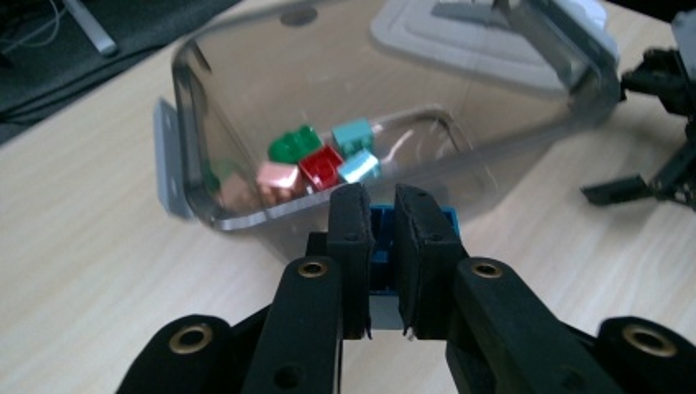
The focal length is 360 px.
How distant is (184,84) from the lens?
0.217 meters

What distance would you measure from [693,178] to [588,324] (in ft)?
0.408

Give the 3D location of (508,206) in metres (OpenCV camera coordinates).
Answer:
(0.136, 0.008, 0.301)

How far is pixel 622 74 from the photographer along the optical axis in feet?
0.997

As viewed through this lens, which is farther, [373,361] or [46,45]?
[46,45]

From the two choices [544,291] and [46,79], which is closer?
[544,291]

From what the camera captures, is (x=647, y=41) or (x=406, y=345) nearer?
(x=406, y=345)

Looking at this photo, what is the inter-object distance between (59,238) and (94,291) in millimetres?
69

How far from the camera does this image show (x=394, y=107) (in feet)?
1.182

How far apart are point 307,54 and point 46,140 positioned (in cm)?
30.9

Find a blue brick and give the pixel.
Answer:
[378,238]

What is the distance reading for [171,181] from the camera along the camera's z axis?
20.4 cm

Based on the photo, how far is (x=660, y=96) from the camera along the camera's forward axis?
28.4 centimetres

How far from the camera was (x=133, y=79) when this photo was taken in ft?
1.360

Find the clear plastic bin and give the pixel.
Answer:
(197, 156)

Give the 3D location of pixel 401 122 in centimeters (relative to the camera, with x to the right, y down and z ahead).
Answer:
(5.3, -7.3, 35.0)

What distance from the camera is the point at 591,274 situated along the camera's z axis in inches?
10.53

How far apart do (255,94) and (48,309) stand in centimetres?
23.9

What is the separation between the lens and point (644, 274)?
265 mm
